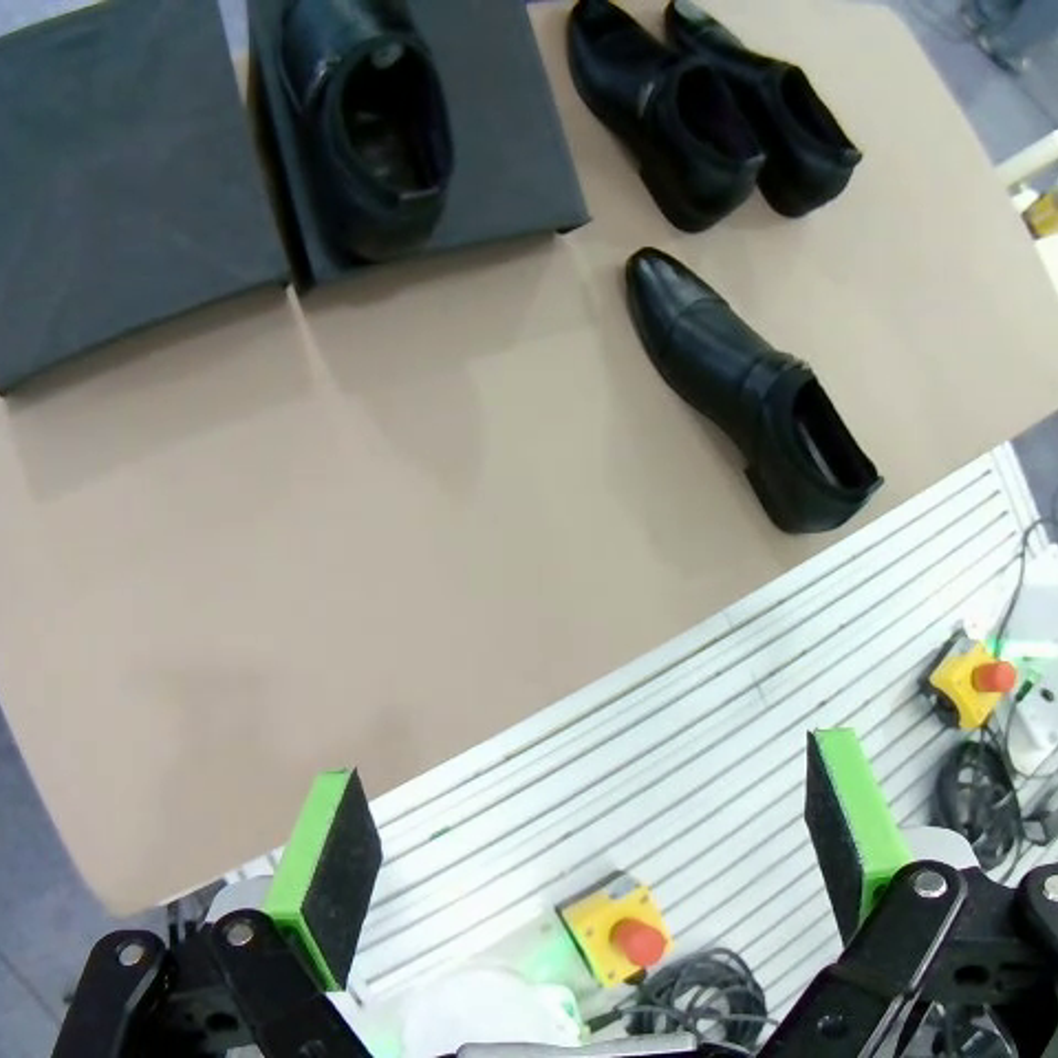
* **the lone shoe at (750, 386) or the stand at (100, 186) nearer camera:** The stand
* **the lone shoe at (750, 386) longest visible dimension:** 27.0 cm
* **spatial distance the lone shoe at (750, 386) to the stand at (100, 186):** 48.1 cm
